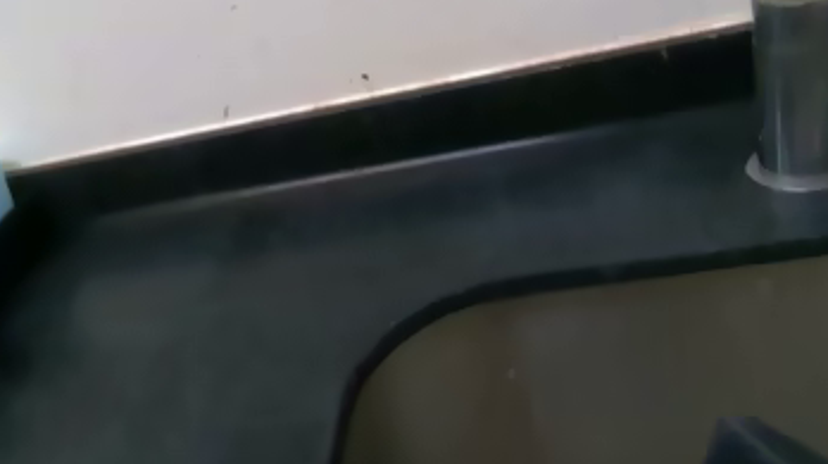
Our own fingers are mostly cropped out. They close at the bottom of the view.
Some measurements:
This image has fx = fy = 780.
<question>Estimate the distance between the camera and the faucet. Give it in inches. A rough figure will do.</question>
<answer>14</answer>
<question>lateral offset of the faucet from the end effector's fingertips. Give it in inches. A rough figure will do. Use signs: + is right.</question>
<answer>+9</answer>
